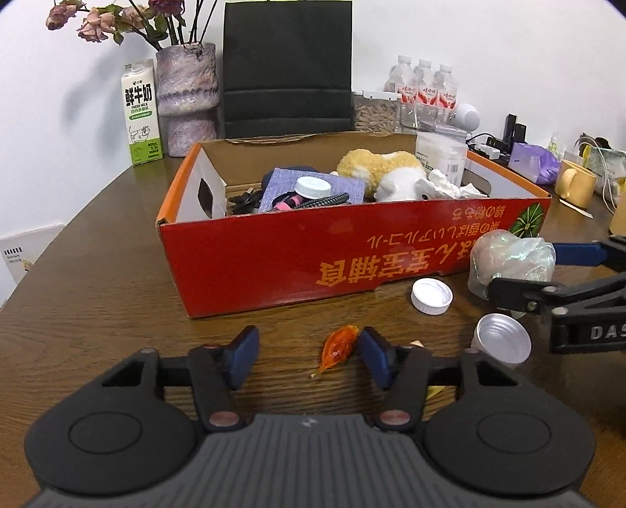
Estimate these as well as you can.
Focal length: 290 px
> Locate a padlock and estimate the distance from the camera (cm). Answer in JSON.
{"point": null, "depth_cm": null}
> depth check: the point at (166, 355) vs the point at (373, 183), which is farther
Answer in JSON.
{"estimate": "point at (373, 183)"}
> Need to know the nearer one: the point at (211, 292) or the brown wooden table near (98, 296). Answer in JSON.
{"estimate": "point at (211, 292)"}
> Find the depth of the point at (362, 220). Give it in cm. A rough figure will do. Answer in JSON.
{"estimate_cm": 17}
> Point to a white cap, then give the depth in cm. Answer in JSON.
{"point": [431, 295], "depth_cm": 19}
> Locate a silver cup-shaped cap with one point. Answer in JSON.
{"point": [504, 338]}
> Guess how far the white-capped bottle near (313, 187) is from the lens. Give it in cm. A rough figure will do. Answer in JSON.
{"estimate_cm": 23}
